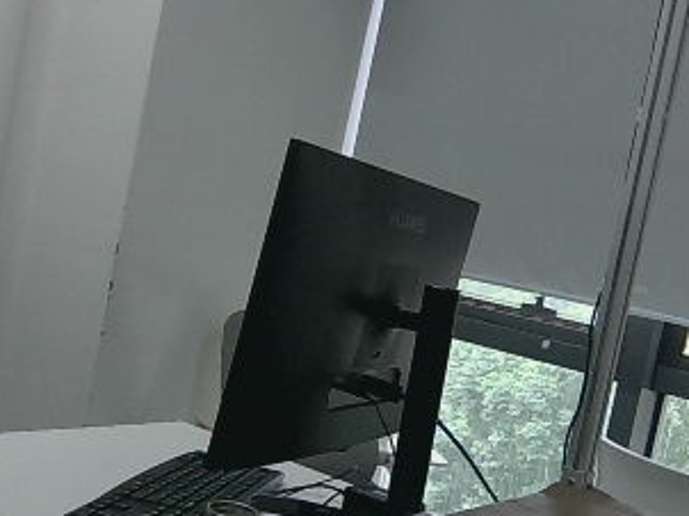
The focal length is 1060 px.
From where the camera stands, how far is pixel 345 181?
3.410ft

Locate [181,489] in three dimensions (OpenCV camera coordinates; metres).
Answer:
(-0.197, 0.281, 1.283)

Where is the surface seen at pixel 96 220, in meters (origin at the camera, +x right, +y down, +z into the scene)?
(-0.506, -0.076, 2.218)

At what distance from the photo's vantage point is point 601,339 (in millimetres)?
1314

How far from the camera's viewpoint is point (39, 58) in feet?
7.606

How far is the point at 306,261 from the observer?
1.007 meters

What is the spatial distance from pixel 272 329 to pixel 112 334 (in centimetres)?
130.7

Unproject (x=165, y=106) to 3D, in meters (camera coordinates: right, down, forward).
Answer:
(-0.366, -0.310, 2.228)

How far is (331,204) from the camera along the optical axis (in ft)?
3.350

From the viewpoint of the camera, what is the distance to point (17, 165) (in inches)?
91.88

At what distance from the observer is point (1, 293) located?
233.6 centimetres

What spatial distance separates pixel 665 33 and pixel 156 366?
55.51 inches

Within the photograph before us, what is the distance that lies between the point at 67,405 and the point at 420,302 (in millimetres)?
1193

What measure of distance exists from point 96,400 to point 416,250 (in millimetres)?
1186

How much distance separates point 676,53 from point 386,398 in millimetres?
549

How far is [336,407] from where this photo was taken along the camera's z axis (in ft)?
3.715

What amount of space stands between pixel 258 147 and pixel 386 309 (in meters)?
1.346

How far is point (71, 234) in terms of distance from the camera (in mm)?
2247
